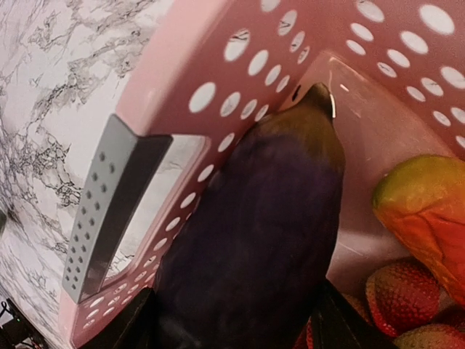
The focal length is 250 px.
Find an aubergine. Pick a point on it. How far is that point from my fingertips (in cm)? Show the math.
Where the fingertips would meet: pixel (229, 299), depth ≈ 9.4 cm
Aubergine: pixel (261, 218), depth ≈ 7.5 cm
Forward = object depth − fingertip depth = 7.5 − 9.4 = -1.9 cm
Right of the fingertips ≈ 1.0 cm
Down from the fingertips ≈ -3.8 cm
Straight-line distance = √(forward² + right² + down²) = √((-1.9)² + 1.0² + (-3.8)²) = 4.4 cm
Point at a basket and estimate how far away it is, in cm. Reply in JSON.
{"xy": [182, 65], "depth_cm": 4.5}
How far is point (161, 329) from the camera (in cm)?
7.3
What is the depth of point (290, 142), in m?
0.081
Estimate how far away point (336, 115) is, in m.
0.105
